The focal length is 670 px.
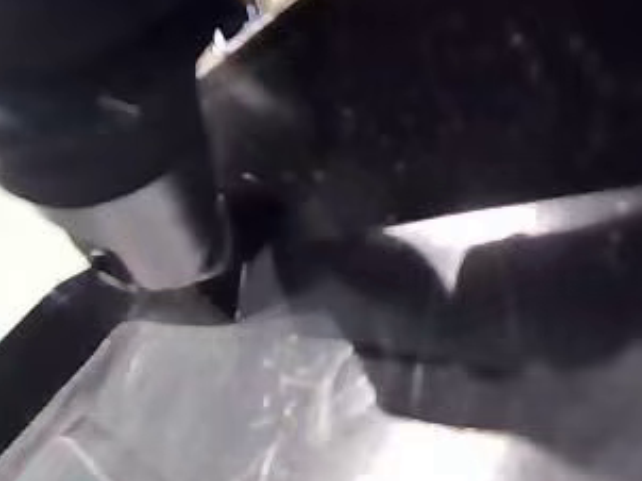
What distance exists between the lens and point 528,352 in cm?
8.0

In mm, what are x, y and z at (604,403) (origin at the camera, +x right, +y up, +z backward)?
(29, -17, -68)

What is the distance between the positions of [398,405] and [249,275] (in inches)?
2.19

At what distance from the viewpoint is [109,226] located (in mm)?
94

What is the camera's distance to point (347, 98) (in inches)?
4.00

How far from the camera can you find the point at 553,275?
8.3cm

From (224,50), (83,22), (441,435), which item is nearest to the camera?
(83,22)

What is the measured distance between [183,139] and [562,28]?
1.93 inches

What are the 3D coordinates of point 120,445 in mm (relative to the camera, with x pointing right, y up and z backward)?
(-40, -41, -142)

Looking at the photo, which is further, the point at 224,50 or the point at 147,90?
the point at 224,50

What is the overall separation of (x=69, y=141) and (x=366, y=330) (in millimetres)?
53

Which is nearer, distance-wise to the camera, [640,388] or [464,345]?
[640,388]

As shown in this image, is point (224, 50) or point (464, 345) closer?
point (464, 345)

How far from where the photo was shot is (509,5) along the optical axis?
0.09 m

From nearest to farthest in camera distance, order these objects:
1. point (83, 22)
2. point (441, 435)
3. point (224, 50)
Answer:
point (83, 22), point (441, 435), point (224, 50)

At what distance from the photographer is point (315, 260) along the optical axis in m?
0.12

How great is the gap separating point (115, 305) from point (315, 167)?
5.88 inches

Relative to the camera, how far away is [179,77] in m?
0.08

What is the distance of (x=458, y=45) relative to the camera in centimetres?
8.8

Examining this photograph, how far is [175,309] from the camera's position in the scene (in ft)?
0.49

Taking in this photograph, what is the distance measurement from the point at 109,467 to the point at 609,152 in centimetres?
11.1

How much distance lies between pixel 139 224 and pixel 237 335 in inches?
1.76

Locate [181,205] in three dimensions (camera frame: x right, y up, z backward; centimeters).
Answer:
(-1.9, 0.5, -9.5)
